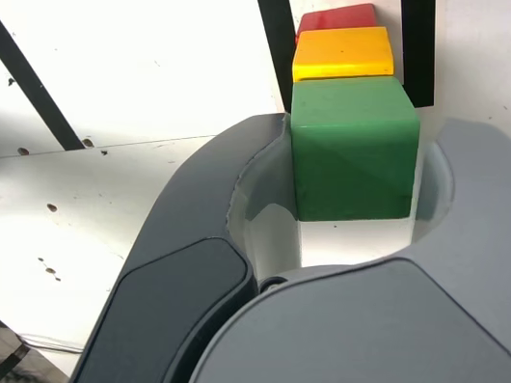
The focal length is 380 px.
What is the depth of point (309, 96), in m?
0.13
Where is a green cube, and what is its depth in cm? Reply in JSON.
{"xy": [354, 147], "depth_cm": 11.3}
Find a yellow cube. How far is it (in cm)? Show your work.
Pixel: (341, 53)
Edge pixels: (294, 56), (392, 50)
Apparent size = √((392 − 294)² + (56 − 50)²) = 98 px
True size ≈ 3.9 cm
Depth = focal length × true size ÷ apparent size = 380 × 3.9 ÷ 98 = 15.1 cm
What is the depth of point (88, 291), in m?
0.45
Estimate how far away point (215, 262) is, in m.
0.07
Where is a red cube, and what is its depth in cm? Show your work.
Pixel: (338, 16)
Edge pixels: (299, 28), (375, 12)
Apparent size = √((375 − 299)² + (28 − 12)²) = 78 px
True size ≈ 4.1 cm
Depth = focal length × true size ÷ apparent size = 380 × 4.1 ÷ 78 = 20.0 cm
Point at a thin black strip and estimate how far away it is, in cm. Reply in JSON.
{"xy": [21, 75], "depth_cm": 26.8}
